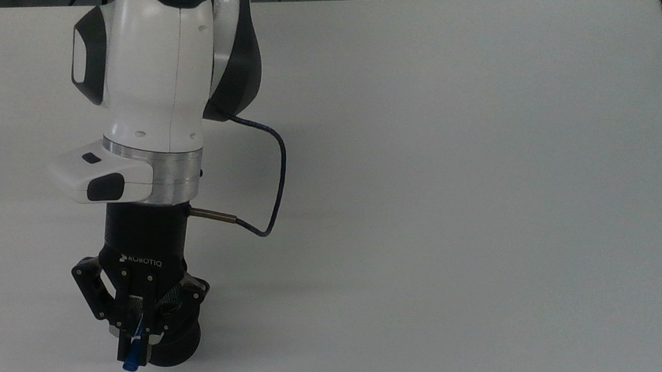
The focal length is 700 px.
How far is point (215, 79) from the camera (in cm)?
66.5
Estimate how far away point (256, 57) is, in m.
0.680
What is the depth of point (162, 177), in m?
0.593
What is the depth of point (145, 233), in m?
0.618
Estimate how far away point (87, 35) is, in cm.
60.8
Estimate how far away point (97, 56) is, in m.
0.601
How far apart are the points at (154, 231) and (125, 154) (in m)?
0.073
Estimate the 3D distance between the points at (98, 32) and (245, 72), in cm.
14.4
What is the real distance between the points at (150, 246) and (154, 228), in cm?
1.7
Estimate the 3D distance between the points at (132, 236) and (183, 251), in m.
0.056
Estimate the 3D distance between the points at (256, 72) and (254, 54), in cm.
1.8
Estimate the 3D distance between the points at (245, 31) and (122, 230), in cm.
22.9
